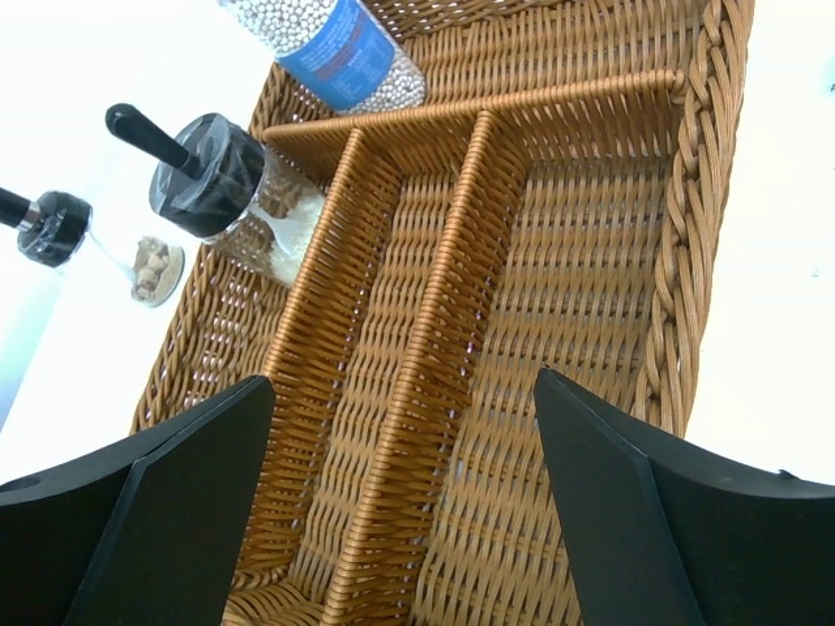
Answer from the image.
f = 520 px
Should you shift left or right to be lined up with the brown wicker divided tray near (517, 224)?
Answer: right
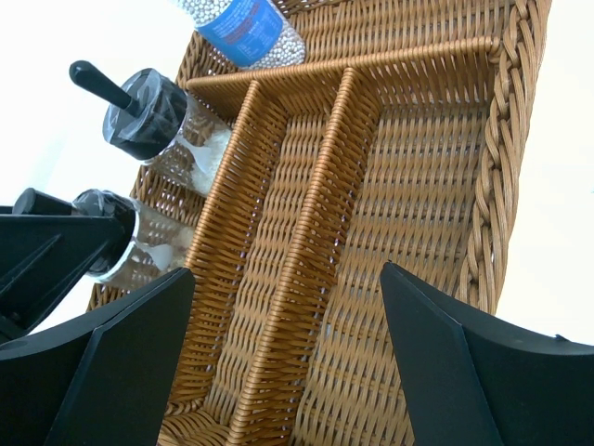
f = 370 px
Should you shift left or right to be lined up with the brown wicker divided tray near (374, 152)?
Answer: right
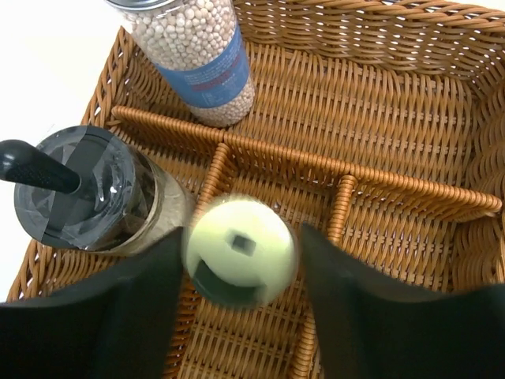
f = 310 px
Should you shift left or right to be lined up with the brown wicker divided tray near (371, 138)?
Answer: right
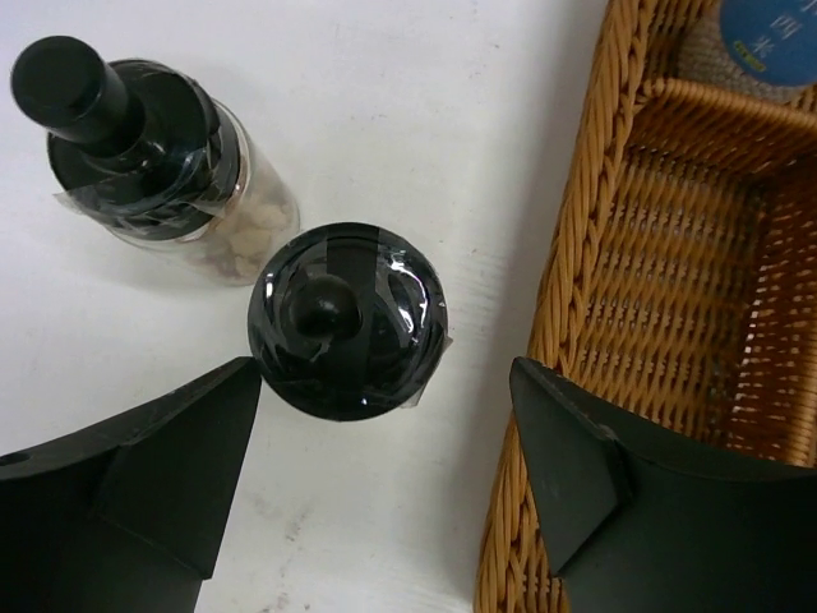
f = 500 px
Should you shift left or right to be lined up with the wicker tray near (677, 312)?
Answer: right
